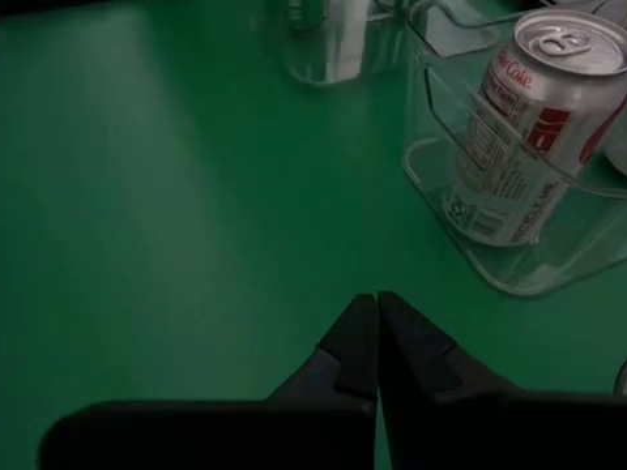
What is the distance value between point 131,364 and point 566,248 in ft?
0.904

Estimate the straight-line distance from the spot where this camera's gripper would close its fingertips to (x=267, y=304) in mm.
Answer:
151

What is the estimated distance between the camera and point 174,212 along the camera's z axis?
0.295 meters

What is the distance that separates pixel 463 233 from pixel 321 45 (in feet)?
0.841

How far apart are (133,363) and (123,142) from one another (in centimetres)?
18.5

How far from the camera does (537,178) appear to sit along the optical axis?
8.45 inches

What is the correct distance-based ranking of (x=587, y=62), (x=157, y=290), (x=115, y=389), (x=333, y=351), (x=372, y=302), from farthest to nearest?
1. (x=157, y=290)
2. (x=115, y=389)
3. (x=587, y=62)
4. (x=372, y=302)
5. (x=333, y=351)

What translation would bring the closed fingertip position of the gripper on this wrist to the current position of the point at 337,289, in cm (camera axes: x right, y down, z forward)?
(0.2, 1.4, 14.9)

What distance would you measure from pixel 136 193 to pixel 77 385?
13.6cm

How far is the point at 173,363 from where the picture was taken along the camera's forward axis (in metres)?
0.232

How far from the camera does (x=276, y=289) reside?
10.16 inches

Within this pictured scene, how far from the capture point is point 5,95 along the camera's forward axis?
0.375 m

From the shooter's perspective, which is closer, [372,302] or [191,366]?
[372,302]

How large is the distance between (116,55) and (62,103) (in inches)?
3.13

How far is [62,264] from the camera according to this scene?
10.65 inches

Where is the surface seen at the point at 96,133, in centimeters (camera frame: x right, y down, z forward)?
(-17.6, -8.2, 34.5)

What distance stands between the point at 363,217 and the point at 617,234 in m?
0.173

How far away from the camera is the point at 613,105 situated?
19.1cm

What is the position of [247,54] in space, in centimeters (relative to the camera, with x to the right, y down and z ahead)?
(-6.4, -17.5, 41.1)

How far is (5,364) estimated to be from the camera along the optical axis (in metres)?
0.232

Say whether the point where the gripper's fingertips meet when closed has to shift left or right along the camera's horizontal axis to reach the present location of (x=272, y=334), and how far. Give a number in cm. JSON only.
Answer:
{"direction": "left", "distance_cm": 3.6}

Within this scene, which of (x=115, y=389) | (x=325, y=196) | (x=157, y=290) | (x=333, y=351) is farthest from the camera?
(x=325, y=196)

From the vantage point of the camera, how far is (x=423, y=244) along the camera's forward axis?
0.910ft

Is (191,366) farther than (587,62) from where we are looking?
Yes

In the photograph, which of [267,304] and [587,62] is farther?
[267,304]

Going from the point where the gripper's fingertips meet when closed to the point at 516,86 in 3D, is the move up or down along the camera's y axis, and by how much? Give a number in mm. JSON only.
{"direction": "up", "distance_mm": 88}

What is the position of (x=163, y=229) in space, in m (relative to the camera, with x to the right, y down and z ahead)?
(-0.100, -0.004, 0.287)
